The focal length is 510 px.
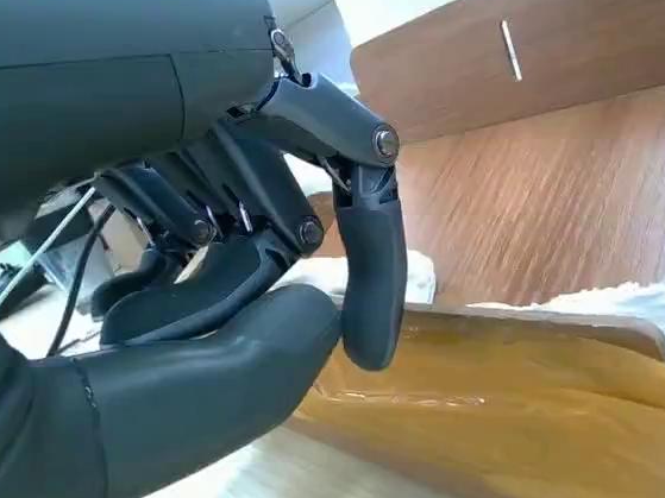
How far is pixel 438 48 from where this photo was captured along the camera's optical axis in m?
0.254

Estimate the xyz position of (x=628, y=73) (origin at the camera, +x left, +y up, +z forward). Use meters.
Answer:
(-0.121, 0.072, 0.203)

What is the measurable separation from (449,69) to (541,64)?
4.7 cm

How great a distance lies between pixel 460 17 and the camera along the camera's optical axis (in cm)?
23.8

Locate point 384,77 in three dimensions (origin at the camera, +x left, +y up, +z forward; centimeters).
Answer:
(-2.9, 9.5, 28.4)

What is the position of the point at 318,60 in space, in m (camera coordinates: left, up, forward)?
(0.019, 0.253, 0.687)

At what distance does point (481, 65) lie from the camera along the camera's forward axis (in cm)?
24.3

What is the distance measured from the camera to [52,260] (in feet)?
2.075

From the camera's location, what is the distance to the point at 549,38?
21.7cm

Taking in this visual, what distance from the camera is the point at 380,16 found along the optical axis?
1.424 ft

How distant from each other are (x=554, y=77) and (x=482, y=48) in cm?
3.7

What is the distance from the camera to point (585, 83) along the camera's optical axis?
0.216m

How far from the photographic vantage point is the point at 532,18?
21.7 cm

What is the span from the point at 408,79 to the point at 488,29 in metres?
0.053

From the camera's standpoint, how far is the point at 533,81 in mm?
230
